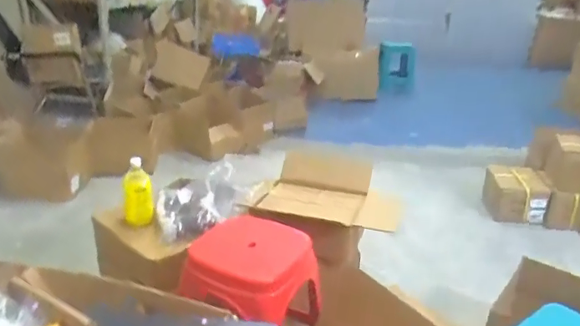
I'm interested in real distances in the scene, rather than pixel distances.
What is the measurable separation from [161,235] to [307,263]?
0.415 meters

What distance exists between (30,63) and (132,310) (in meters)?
1.915

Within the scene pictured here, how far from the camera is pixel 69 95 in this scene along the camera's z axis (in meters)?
2.584

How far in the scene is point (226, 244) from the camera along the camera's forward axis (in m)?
1.267

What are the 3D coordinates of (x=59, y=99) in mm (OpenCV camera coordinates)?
(-1270, -348, 2601)

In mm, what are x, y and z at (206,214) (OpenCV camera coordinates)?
(-235, 144, 1317)

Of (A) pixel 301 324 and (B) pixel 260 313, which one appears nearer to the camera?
(B) pixel 260 313

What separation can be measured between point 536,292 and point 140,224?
1.116 meters

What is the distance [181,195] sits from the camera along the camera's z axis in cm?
143.4

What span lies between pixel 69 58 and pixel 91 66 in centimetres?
14.1

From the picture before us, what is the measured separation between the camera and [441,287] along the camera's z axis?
6.100 feet

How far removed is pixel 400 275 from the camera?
1.838 meters

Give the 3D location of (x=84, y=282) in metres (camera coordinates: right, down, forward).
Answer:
(-0.459, 0.268, 1.055)

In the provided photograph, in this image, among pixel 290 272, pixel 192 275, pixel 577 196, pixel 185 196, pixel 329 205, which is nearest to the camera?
pixel 192 275

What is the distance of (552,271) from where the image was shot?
1.315 metres

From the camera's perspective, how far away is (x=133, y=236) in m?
1.315

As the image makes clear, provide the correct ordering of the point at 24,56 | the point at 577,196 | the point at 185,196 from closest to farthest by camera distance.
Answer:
1. the point at 185,196
2. the point at 577,196
3. the point at 24,56

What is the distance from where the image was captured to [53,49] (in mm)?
2392

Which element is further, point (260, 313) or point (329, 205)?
point (329, 205)

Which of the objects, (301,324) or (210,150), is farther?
(210,150)

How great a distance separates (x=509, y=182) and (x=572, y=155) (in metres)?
0.264

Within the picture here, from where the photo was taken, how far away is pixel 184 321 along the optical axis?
0.988 m

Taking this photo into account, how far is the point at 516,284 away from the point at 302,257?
23.55 inches
